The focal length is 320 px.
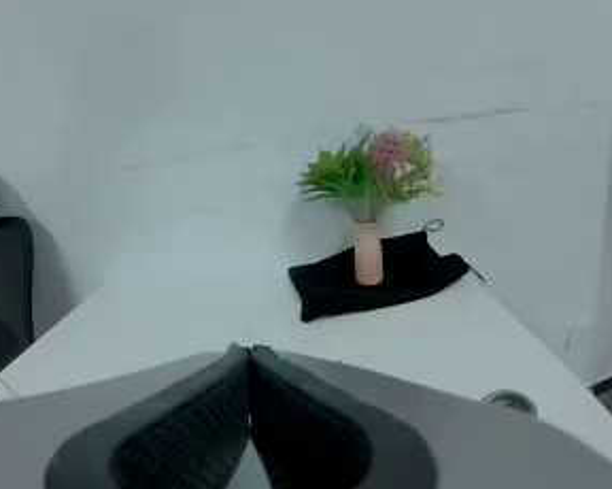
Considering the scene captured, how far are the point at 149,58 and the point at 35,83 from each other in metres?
0.346

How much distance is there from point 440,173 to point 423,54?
0.878ft

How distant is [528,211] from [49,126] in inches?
48.50

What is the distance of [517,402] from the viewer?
33.7cm

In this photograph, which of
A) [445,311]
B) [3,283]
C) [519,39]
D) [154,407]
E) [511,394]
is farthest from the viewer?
[3,283]

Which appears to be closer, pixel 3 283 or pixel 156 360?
pixel 156 360

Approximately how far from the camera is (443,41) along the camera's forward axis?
60.6cm

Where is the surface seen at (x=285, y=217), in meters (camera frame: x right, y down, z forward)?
(-0.045, -0.059, 0.729)

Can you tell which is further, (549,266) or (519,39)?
(549,266)

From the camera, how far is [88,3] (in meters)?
0.522

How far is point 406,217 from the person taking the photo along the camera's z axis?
74.1cm

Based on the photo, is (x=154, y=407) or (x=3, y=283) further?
(x=3, y=283)

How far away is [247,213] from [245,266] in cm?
13.2

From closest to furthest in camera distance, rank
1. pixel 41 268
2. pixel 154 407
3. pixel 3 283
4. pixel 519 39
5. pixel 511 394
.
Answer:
pixel 154 407, pixel 511 394, pixel 519 39, pixel 3 283, pixel 41 268

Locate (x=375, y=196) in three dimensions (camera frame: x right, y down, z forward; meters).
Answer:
(0.131, -0.088, 0.602)

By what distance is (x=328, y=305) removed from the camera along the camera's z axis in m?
0.585

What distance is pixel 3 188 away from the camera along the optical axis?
669 millimetres

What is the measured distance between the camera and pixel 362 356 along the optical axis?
0.468 m

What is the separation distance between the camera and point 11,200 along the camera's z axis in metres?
0.683

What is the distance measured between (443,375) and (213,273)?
0.549 metres

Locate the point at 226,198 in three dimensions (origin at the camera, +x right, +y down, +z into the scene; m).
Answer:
(-0.180, -0.102, 0.708)

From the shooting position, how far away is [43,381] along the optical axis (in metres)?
0.418

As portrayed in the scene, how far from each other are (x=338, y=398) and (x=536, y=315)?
101.7 centimetres
